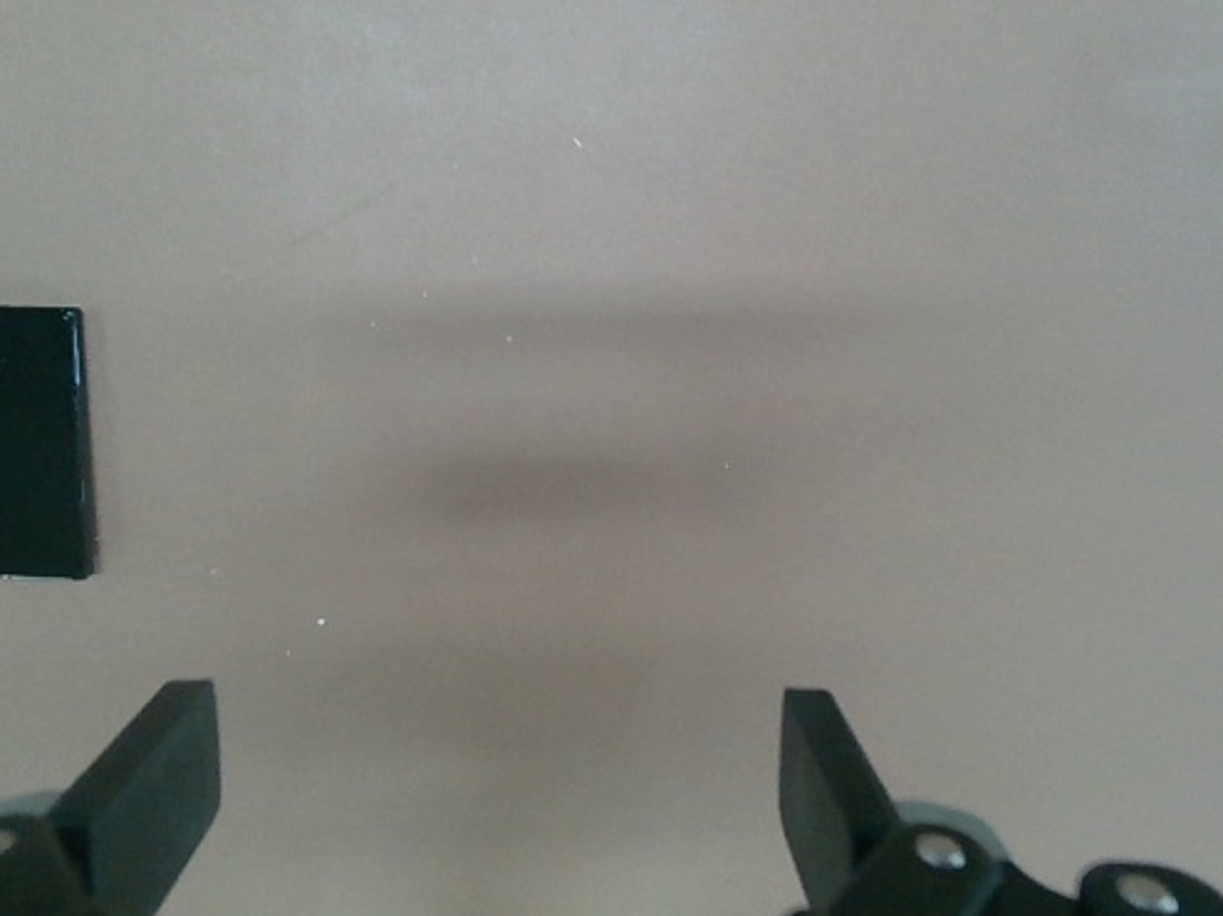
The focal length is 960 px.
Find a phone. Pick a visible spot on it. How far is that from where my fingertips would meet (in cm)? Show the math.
Where the fingertips would meet: at (510, 709), depth ≈ 16.4 cm
Phone: at (13, 357), depth ≈ 53.1 cm
Forward = object depth − fingertip depth = 53.1 − 16.4 = 36.7 cm
Right of the fingertips ≈ -30.2 cm
Down from the fingertips ≈ -6.1 cm
Straight-line distance = √(forward² + right² + down²) = √(36.7² + (-30.2)² + (-6.1)²) = 47.9 cm
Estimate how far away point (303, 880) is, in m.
0.602
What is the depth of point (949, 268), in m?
0.538
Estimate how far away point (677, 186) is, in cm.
52.5
